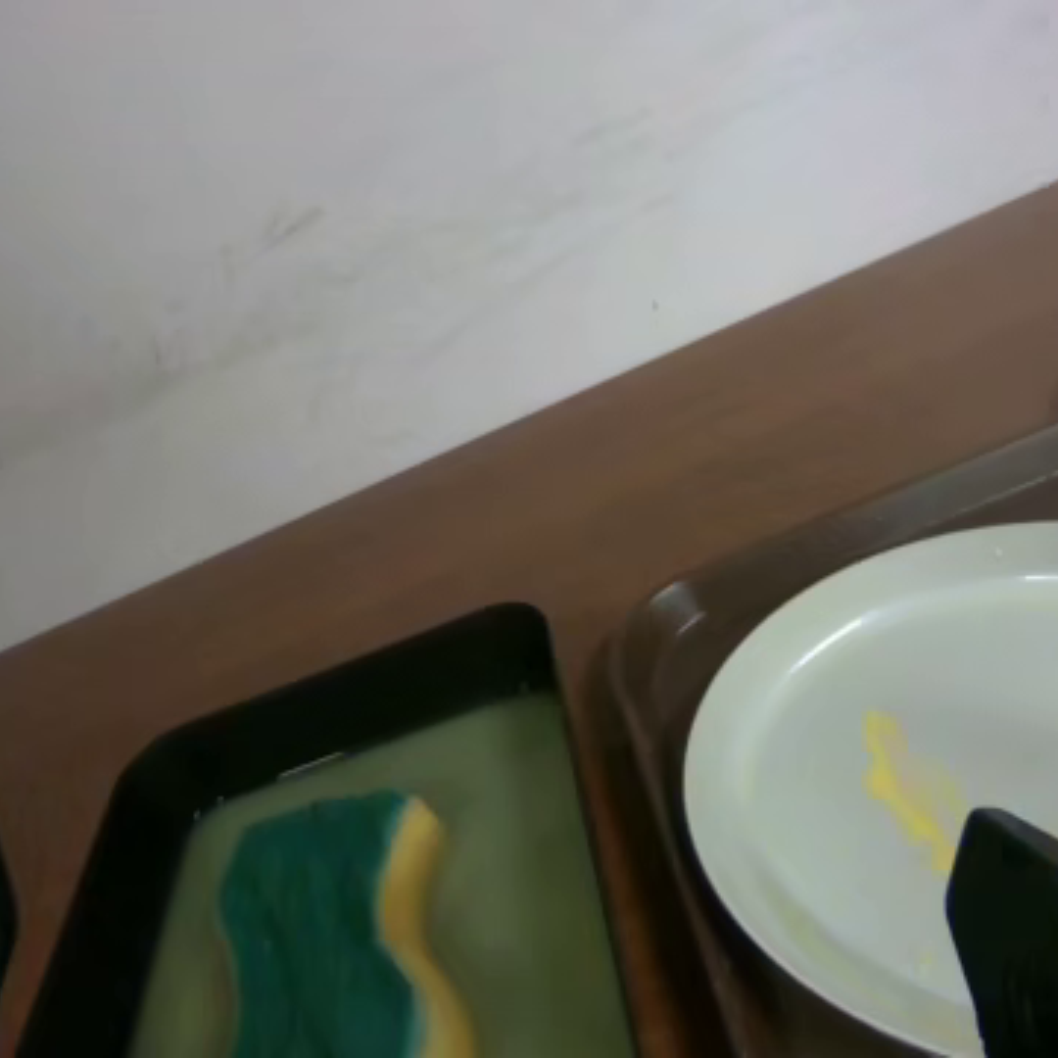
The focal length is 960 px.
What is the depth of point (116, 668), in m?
0.569
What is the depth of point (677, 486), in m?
0.486
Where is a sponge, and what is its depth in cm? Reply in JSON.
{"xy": [345, 988], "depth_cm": 26.4}
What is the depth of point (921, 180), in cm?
59.7
